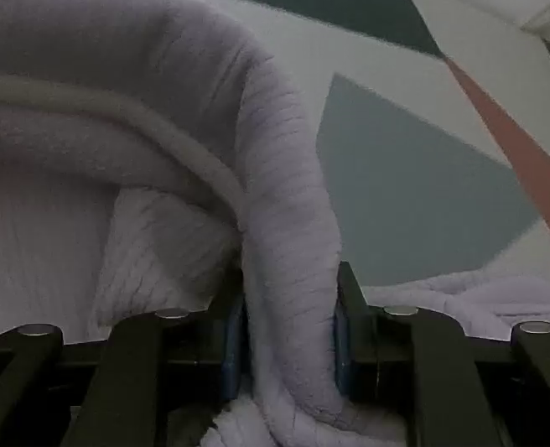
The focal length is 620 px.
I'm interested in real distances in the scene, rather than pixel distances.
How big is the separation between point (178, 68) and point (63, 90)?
0.083 ft

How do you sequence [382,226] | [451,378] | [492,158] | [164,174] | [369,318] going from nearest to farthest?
[451,378]
[369,318]
[164,174]
[382,226]
[492,158]

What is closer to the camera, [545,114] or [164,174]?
[164,174]

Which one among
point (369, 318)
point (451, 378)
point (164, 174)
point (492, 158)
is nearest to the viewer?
point (451, 378)

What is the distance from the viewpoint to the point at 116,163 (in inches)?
5.01

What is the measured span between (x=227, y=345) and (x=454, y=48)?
0.242m

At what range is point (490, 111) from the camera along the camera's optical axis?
0.892 feet

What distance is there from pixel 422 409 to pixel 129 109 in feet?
0.271

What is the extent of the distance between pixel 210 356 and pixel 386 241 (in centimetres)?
12.6

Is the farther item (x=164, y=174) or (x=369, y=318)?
(x=164, y=174)

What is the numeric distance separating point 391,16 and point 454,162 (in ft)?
0.294

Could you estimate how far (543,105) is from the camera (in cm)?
29.1

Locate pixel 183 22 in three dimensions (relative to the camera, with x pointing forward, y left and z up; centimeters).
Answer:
(11.2, 1.7, 3.7)

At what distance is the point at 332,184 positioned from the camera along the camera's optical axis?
0.213 metres

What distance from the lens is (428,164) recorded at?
23.6 centimetres

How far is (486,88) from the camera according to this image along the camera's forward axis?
11.08 inches

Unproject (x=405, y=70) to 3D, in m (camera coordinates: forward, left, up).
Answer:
(0.265, -0.058, 0.066)

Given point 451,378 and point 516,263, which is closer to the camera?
point 451,378

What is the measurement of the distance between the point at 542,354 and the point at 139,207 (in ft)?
0.277

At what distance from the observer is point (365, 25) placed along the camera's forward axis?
27.5cm

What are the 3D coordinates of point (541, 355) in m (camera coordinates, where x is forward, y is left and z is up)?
(0.080, -0.036, -0.019)

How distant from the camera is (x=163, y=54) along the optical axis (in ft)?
0.378

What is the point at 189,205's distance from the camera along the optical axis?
130 millimetres
